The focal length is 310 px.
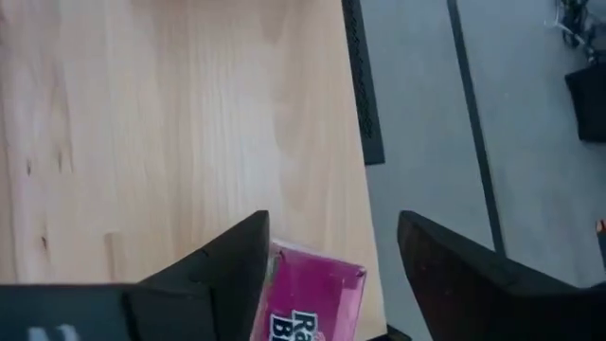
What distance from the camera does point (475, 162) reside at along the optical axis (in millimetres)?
1632

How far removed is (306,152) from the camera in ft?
0.851

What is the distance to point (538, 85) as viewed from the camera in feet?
6.235

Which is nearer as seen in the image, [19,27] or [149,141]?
[149,141]

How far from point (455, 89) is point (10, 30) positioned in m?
1.752

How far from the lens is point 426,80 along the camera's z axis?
1576 mm

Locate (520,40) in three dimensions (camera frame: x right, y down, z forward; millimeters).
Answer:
(1340, -824, 1902)

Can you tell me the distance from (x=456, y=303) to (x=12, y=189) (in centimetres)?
40.6

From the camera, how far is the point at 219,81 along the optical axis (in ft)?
0.789

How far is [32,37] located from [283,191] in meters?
0.324

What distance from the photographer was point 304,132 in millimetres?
261

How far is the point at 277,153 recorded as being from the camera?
0.823ft

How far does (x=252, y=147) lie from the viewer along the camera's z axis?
24.4 centimetres

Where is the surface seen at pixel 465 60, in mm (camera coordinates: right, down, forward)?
(893, -627, 1712)

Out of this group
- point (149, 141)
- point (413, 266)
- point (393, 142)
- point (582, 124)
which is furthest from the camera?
point (582, 124)

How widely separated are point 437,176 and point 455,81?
0.545 meters

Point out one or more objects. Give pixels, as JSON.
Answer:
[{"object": "magenta cereal box", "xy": [308, 302]}]

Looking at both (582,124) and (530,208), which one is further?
(582,124)
